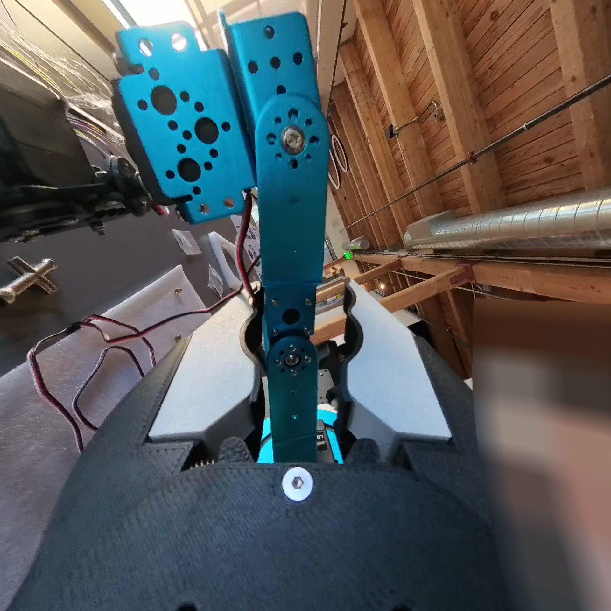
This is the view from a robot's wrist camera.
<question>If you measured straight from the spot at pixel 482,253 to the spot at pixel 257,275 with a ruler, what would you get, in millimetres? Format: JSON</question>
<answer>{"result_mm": 3259}</answer>
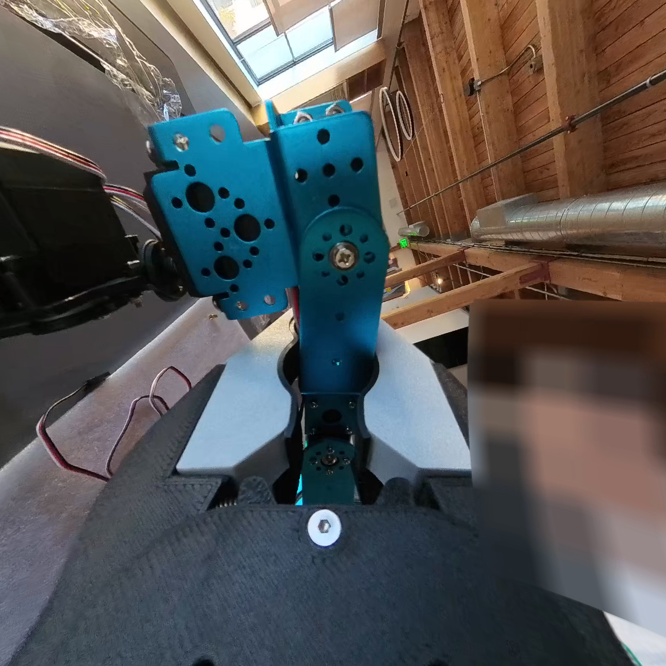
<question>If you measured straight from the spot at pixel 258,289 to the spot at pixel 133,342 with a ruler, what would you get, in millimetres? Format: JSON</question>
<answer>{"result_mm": 171}</answer>
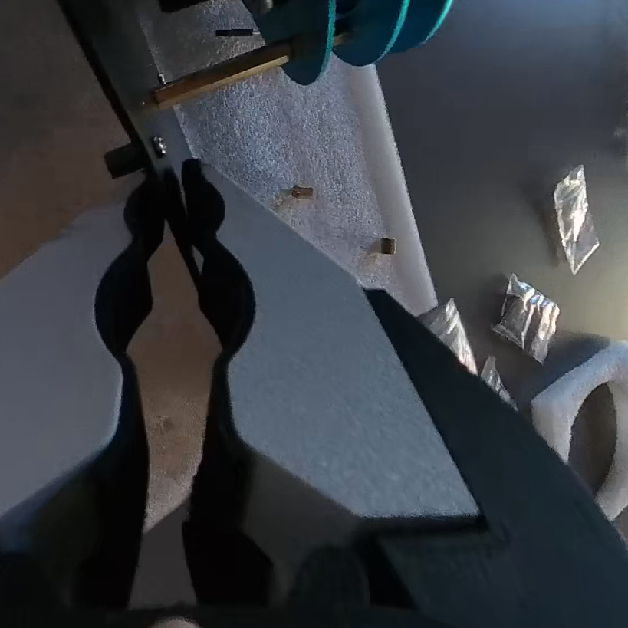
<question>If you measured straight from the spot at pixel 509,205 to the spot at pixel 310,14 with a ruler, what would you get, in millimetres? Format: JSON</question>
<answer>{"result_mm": 305}</answer>
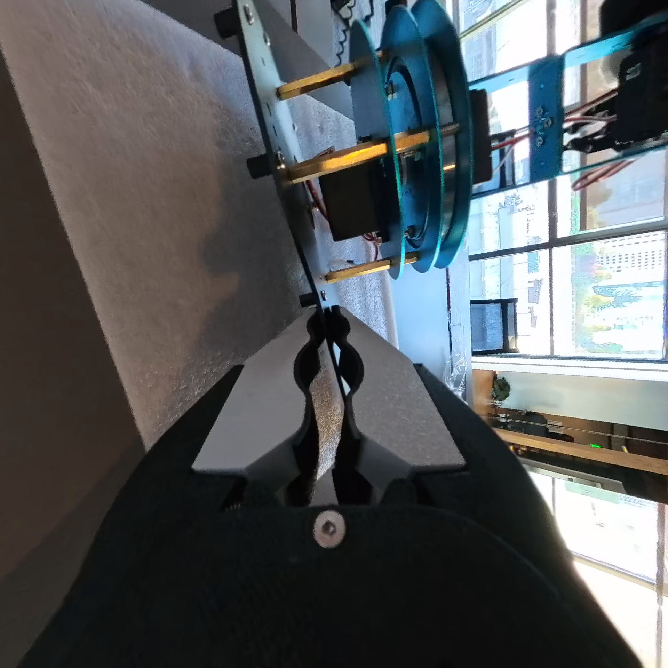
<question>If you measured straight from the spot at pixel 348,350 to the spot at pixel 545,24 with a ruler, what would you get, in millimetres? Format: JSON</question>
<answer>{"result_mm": 4519}</answer>
